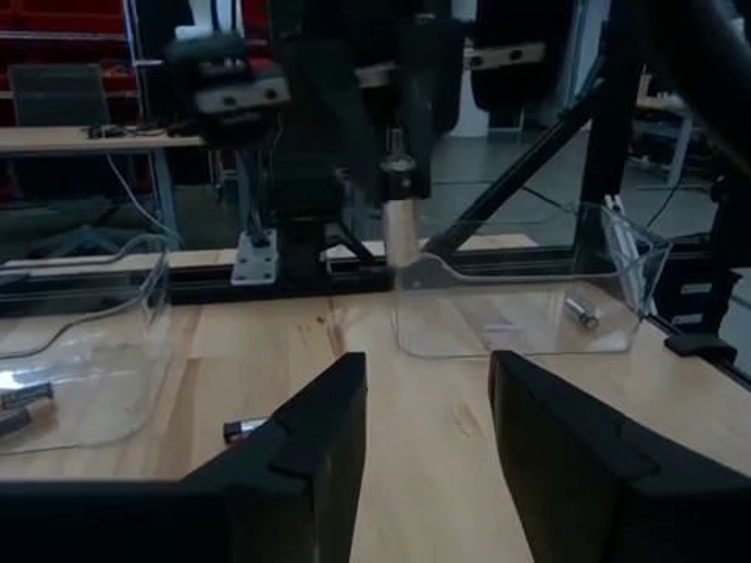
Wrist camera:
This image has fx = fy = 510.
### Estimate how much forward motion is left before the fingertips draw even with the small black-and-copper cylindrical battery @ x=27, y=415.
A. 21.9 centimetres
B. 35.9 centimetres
A

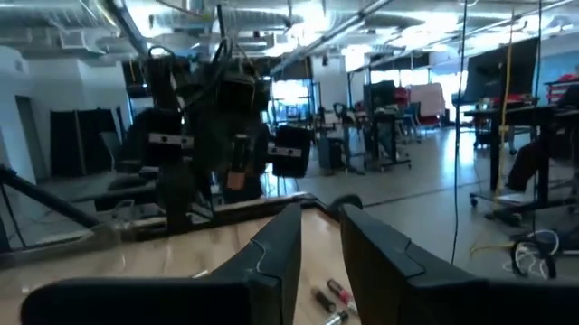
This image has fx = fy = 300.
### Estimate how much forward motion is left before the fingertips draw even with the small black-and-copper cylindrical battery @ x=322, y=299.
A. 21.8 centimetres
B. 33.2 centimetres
A

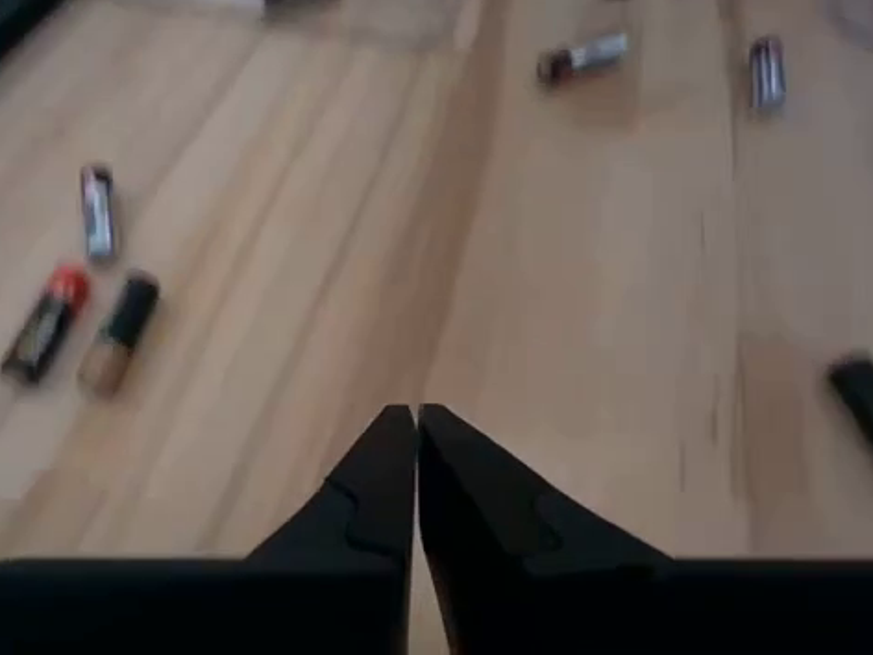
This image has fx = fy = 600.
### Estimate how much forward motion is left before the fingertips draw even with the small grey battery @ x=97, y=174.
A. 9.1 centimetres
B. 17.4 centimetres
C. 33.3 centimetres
B

